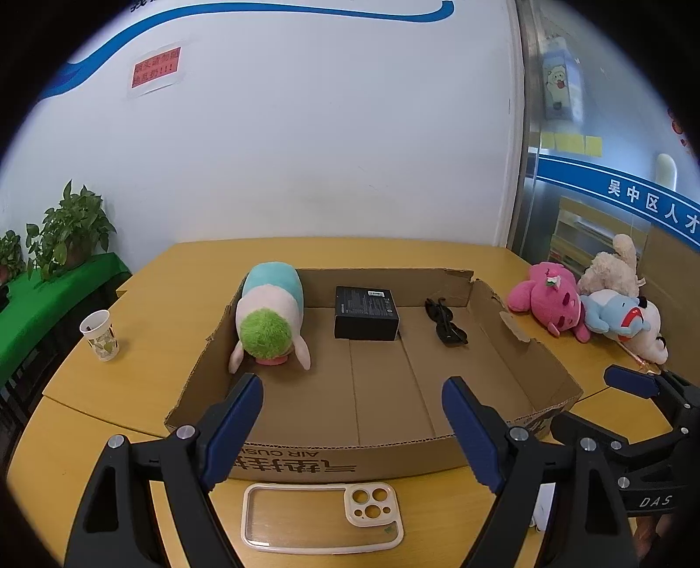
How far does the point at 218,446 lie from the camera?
68mm

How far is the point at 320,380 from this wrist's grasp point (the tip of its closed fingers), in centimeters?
23.3

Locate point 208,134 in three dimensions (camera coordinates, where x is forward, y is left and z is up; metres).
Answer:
(0.695, 0.493, 0.579)

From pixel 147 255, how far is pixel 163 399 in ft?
2.960

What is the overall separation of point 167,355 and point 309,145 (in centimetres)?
74.8

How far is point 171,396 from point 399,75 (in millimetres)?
1054

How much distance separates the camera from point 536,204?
0.857 metres

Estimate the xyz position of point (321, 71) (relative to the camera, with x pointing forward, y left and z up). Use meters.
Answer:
(0.636, 0.100, 0.758)

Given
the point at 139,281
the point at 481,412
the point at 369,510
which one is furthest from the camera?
the point at 139,281

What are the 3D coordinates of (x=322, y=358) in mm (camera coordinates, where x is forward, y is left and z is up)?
(388, 43, -82)

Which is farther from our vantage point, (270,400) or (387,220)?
(387,220)

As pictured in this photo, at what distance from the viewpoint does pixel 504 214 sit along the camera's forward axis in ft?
3.094

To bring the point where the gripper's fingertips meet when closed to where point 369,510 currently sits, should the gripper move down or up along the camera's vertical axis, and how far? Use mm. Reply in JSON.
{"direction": "down", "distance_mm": 162}

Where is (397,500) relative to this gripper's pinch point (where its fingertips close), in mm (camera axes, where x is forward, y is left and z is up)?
(82, -46, -163)

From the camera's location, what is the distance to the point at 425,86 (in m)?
0.681

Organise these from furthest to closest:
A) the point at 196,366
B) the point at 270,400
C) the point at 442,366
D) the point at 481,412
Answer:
the point at 442,366 → the point at 270,400 → the point at 196,366 → the point at 481,412

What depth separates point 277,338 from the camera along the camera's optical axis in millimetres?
302

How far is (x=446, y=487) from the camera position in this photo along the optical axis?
22.1 cm

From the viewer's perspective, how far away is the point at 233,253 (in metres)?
0.767

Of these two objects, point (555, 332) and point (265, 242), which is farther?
point (265, 242)

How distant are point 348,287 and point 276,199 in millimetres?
553

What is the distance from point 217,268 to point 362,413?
57.3 cm

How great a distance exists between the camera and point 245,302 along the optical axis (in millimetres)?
332

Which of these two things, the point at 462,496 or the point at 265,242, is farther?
the point at 265,242

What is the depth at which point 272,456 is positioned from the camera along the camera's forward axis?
186mm

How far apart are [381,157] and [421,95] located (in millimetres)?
286

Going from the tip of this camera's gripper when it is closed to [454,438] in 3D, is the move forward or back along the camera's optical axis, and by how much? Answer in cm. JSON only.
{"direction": "forward", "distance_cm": 6.3}
